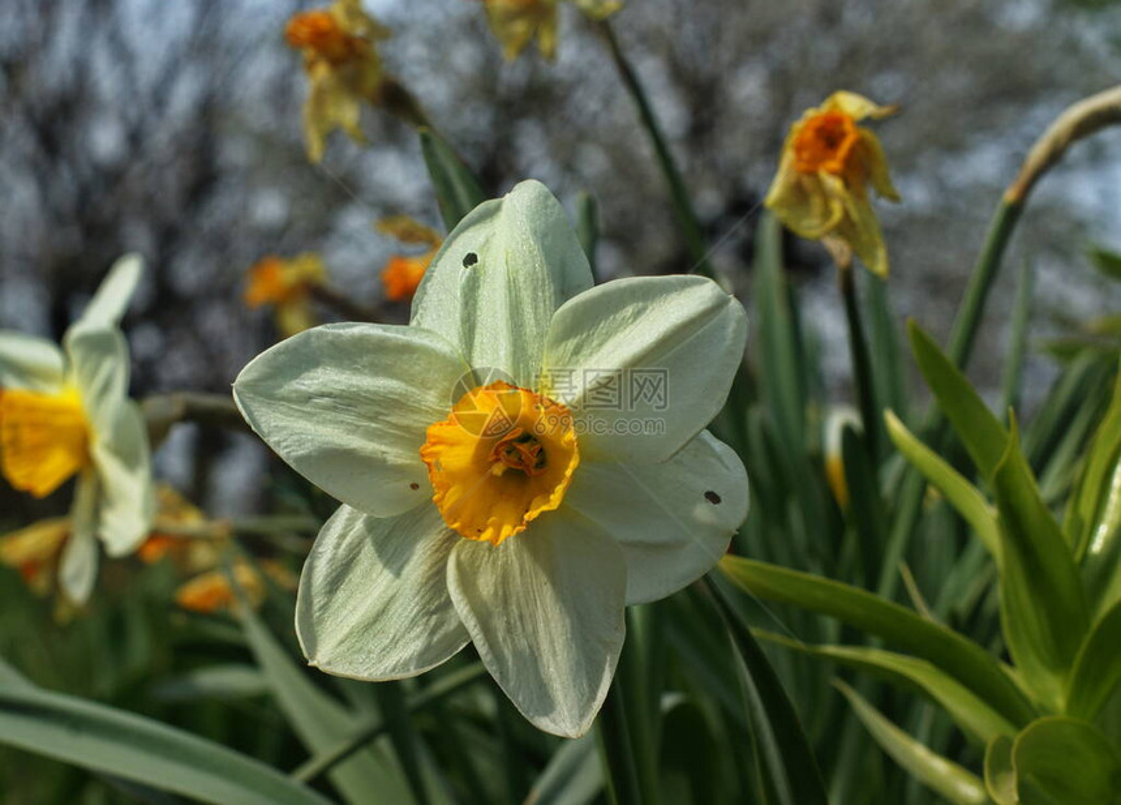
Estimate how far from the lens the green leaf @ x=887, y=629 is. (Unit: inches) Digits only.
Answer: 10.1
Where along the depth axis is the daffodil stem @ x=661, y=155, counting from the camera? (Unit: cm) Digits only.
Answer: 35.7
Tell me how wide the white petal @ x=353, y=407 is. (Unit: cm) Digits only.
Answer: 3.0
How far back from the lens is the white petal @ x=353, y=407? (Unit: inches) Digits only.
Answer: 8.7
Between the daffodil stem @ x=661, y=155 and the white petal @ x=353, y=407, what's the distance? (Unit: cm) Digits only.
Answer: 16.4
